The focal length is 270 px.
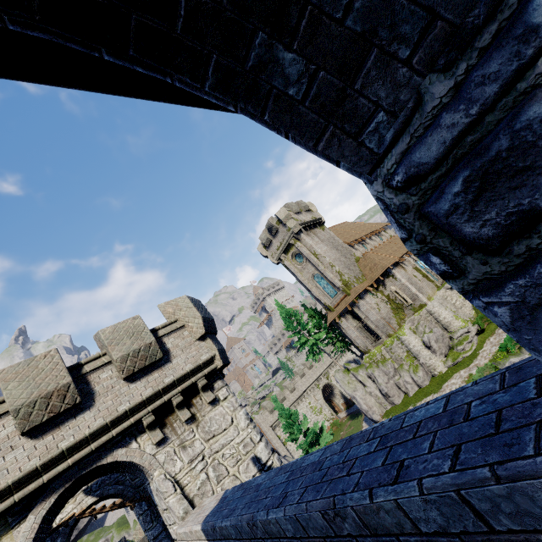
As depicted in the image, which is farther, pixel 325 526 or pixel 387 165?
pixel 325 526

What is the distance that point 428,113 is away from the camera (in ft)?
3.88

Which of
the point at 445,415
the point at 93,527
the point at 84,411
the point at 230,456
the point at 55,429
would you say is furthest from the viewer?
the point at 93,527

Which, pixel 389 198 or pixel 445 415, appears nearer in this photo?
pixel 389 198

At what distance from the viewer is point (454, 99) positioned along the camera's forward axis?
1113 mm

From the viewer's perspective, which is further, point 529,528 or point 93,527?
point 93,527

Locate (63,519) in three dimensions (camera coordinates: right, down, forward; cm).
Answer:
(-904, 1085, 1183)

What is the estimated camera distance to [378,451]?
230 centimetres

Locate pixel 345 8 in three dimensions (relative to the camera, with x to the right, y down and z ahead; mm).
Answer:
(314, -1112, 1149)

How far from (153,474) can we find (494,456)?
9.33 metres

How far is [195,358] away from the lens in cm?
1012

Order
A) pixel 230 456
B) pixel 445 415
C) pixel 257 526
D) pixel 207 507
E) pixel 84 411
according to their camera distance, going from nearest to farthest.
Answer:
pixel 445 415 < pixel 257 526 < pixel 207 507 < pixel 84 411 < pixel 230 456

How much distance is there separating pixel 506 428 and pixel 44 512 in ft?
32.2

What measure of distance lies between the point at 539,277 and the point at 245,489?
5737 millimetres

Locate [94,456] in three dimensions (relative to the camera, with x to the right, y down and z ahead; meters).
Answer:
(-4.92, 5.18, 7.56)

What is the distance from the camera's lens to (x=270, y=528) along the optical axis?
3090mm

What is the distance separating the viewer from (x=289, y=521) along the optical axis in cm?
274

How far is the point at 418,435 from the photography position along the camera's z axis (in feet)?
6.71

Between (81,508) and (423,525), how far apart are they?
16.9 m

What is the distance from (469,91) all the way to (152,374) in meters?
10.3

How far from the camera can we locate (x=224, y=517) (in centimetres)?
439

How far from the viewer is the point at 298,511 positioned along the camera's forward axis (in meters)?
2.60

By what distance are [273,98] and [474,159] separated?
3.24 feet
